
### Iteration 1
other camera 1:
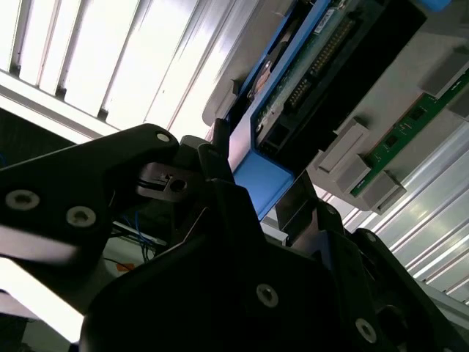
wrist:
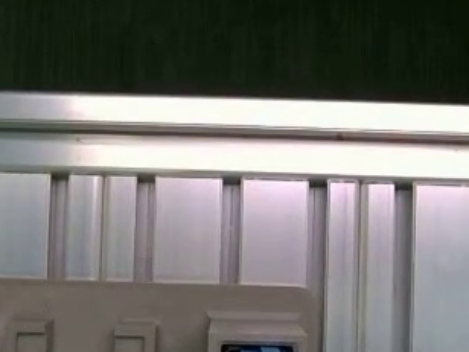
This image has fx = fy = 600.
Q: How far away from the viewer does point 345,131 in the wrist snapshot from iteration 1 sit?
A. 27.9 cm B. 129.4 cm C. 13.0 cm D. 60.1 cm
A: A.

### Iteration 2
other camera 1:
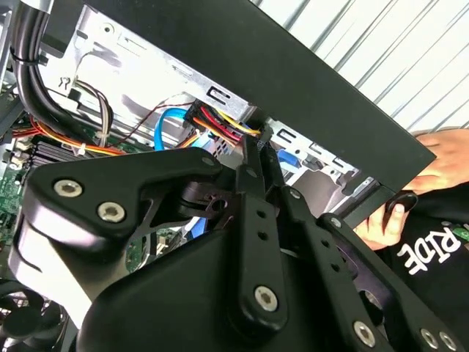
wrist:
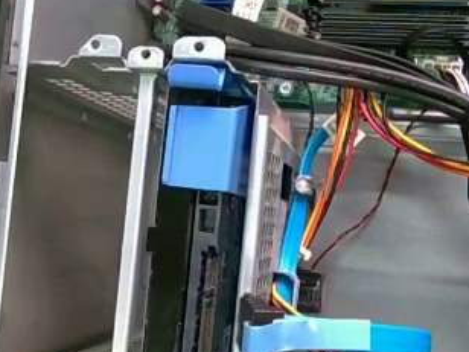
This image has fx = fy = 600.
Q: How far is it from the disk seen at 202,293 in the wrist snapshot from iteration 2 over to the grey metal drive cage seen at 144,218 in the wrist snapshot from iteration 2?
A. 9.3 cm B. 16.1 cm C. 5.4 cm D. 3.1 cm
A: D.
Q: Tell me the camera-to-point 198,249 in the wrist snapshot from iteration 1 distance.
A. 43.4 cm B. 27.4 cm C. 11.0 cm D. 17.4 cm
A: B.
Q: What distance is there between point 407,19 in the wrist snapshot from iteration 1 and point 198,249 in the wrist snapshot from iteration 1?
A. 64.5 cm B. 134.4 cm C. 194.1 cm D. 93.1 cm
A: D.
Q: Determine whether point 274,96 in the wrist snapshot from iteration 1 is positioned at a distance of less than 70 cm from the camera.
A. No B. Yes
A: A.
